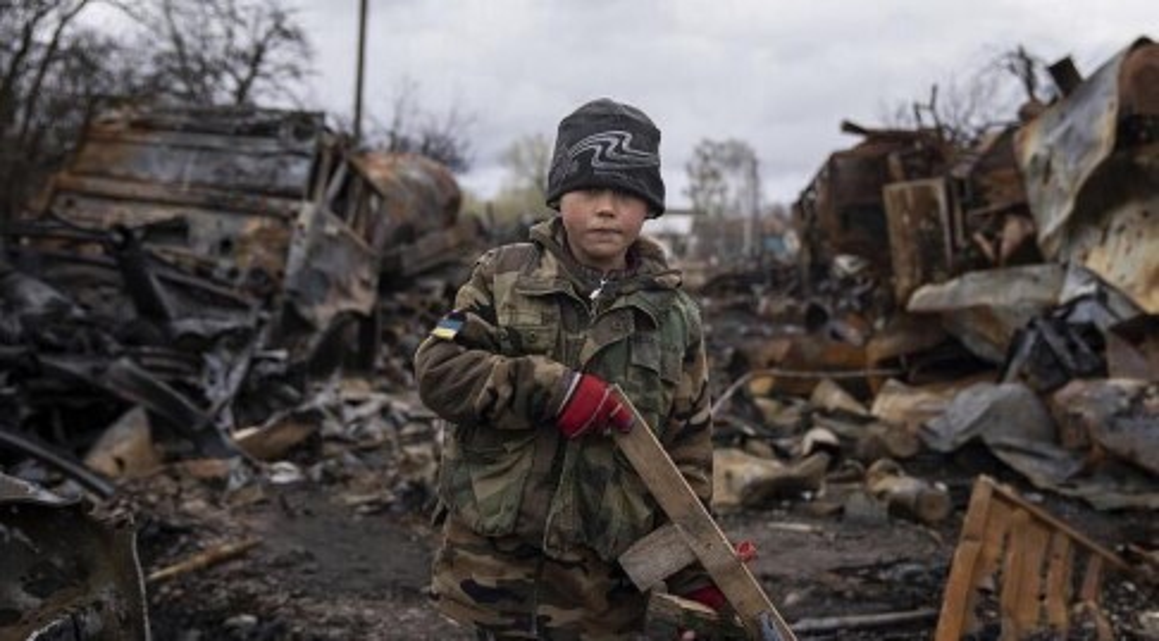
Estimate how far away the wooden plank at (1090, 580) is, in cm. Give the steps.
Endpoints: (1097, 554), (1088, 601)
Real size ≈ 16.8 cm
Apparent size = sqrt((1097 - 1088)^2 + (601 - 554)^2) = 48 px
Focal length ≈ 1090 px
Depth = focal length * real size / apparent size = 1090 * 16.8 / 48 = 381.5 cm
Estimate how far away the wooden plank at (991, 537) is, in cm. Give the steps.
Endpoints: (1003, 501), (980, 587)
Real size ≈ 28.3 cm
Apparent size = sqrt((1003 - 980)^2 + (587 - 501)^2) = 89 px
Depth = focal length * real size / apparent size = 1090 * 28.3 / 89 = 346.6 cm
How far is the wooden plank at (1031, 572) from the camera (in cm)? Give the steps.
Endpoints: (1038, 523), (1024, 635)
Real size ≈ 37.5 cm
Apparent size = sqrt((1038 - 1024)^2 + (635 - 523)^2) = 113 px
Depth = focal length * real size / apparent size = 1090 * 37.5 / 113 = 361.7 cm
